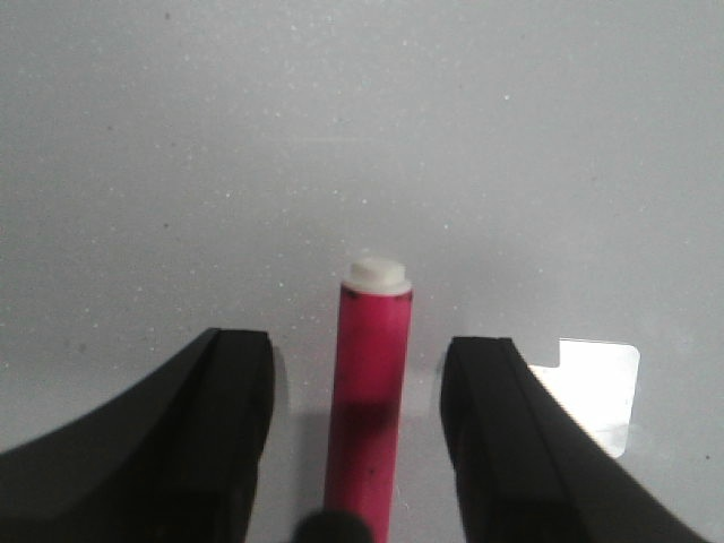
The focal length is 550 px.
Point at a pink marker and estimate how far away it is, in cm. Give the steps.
Position in the image: (376, 299)
Opposite edges: (355, 513), (380, 259)
Size in the image = √((380 − 355)² + (513 − 259)²) = 255 px
Actual size ≈ 5.7 cm
Distance = focal length × actual size ÷ size in the image = 550 × 5.7 ÷ 255 = 12.3 cm
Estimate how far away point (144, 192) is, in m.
0.13
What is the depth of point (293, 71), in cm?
12.6
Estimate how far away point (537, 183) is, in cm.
13.0
